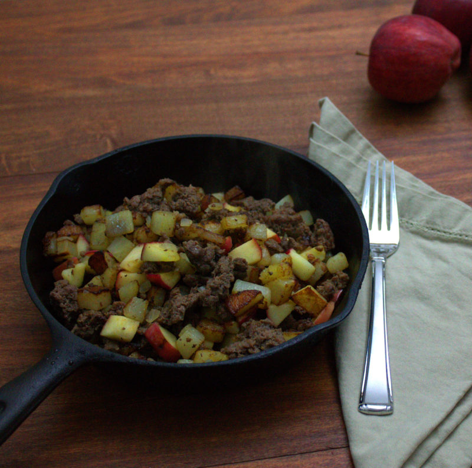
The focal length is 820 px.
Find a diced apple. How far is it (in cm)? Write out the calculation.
Location: (160, 252)
Edge pixels: (141, 251), (178, 252)
Apparent size = √((178 - 141)² + (252 - 251)²) = 37 px
Actual size ≈ 2.2 cm
Depth = focal length × actual size / apparent size = 820 × 2.2 / 37 = 48.8 cm
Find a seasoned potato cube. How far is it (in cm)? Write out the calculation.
Location: (120, 328)
Edge pixels: (101, 329), (137, 327)
Apparent size = √((137 - 101)² + (329 - 327)²) = 36 px
Actual size ≈ 2.1 cm
Depth = focal length × actual size / apparent size = 820 × 2.1 / 36 = 47.8 cm
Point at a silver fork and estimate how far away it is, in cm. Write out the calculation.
Location: (378, 320)
Edge pixels: (376, 412), (383, 163)
Apparent size = √((383 - 376)² + (412 - 163)²) = 249 px
Actual size ≈ 15.1 cm
Depth = focal length × actual size / apparent size = 820 × 15.1 / 249 = 49.7 cm
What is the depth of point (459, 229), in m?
0.554
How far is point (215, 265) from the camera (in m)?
0.487
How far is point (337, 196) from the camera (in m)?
0.532
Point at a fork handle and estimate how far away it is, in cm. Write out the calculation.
Location: (376, 350)
Edge pixels: (375, 413), (379, 256)
Apparent size = √((379 - 375)² + (413 - 256)²) = 157 px
Actual size ≈ 9.2 cm
Depth = focal length × actual size / apparent size = 820 × 9.2 / 157 = 48.1 cm
